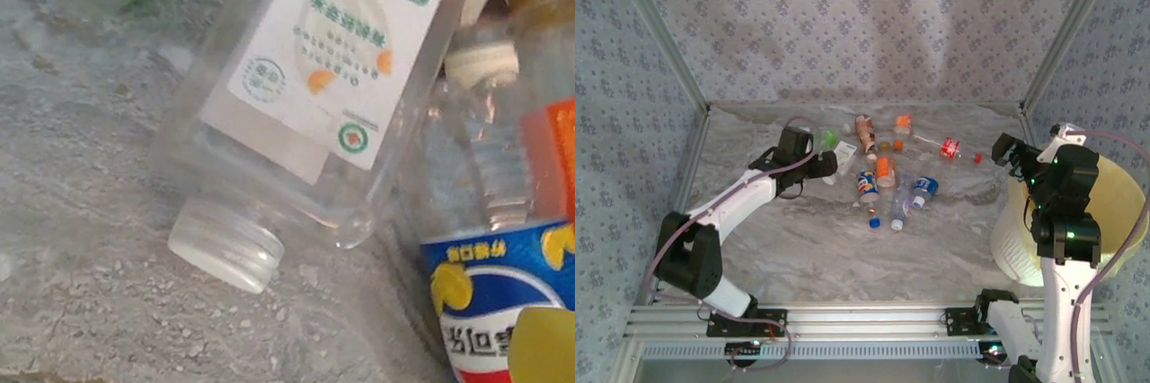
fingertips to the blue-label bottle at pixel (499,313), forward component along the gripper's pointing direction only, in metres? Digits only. 0.086
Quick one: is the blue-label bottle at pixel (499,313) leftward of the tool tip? no
